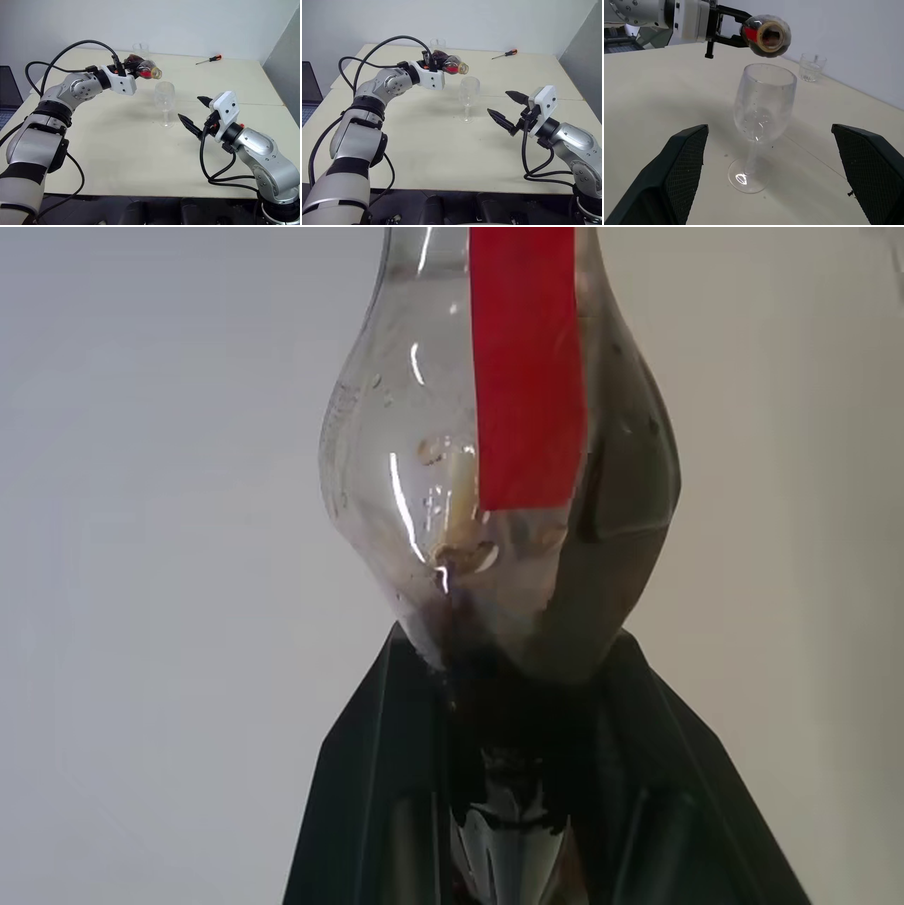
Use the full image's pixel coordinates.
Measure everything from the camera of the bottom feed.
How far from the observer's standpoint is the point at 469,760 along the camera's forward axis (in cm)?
7.0

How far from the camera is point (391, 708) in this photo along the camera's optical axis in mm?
66

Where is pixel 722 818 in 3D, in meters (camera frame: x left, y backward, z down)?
(-0.031, -0.062, 0.028)

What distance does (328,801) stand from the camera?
60 mm

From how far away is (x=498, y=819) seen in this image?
75 millimetres

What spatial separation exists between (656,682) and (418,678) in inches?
1.19

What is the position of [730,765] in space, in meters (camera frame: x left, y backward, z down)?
(-0.033, -0.066, 0.024)

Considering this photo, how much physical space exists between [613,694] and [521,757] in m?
0.014

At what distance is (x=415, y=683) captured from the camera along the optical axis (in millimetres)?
69

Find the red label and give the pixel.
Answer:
(526,367)

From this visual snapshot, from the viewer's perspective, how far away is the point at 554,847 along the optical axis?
0.078m

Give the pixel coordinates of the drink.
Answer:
[621,510]

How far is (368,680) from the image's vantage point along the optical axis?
69 mm

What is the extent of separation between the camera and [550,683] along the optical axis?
0.067 metres
